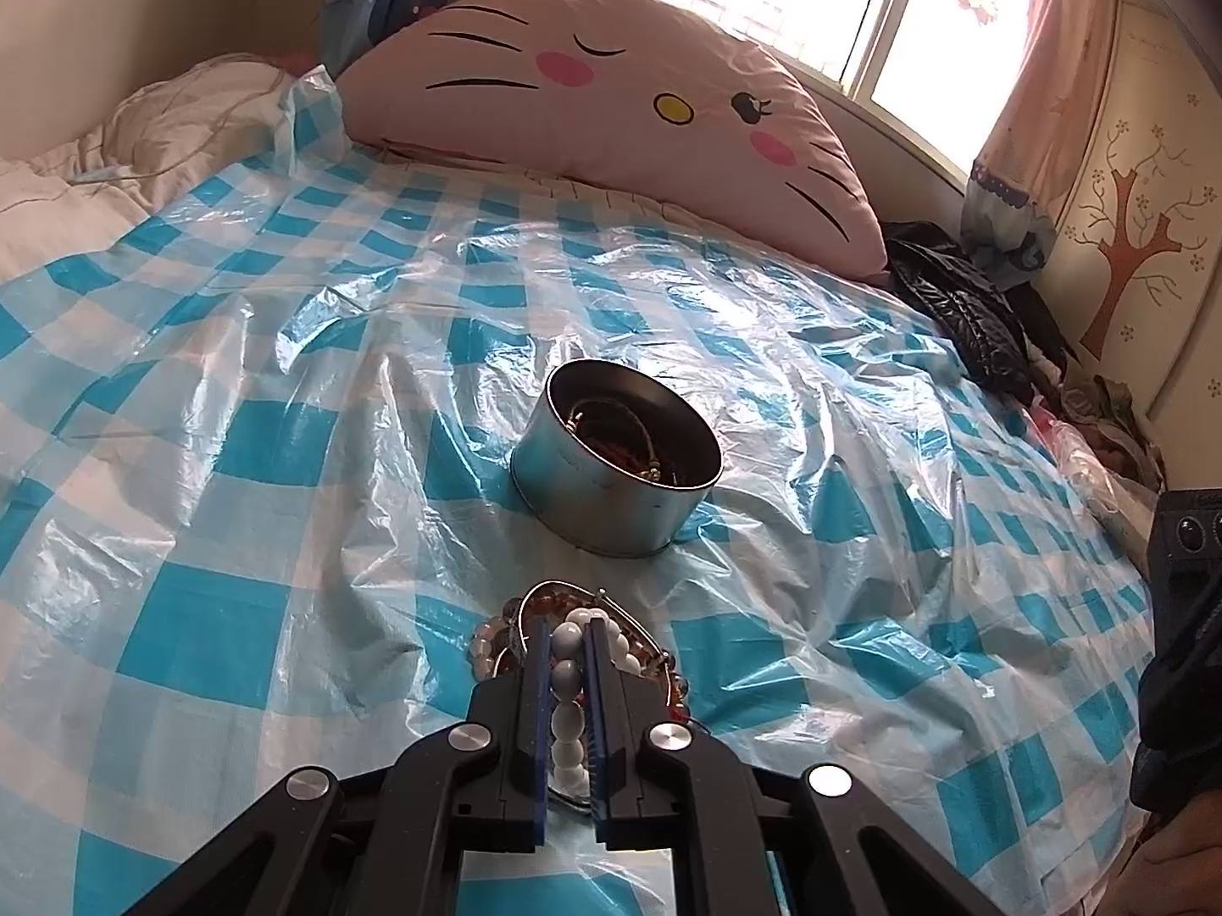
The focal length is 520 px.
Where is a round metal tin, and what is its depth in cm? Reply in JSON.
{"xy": [612, 478], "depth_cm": 22.2}
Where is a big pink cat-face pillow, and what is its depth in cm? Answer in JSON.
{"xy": [605, 79], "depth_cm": 65.7}
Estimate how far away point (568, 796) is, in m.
0.139
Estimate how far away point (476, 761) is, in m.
0.074
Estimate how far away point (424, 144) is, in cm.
69.8
